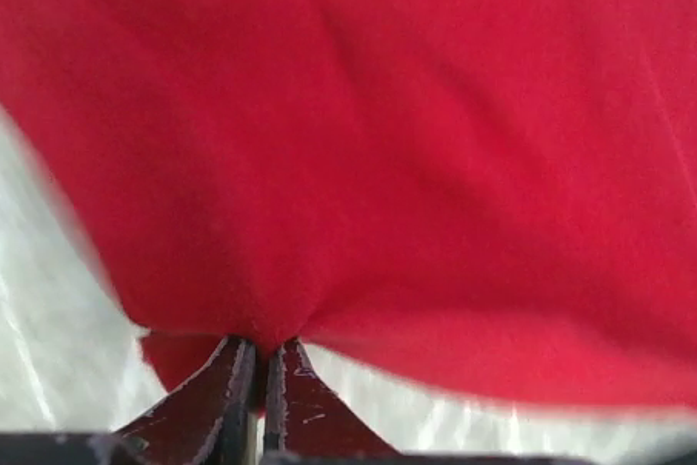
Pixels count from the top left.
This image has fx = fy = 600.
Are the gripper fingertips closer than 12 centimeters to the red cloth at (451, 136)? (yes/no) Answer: No.
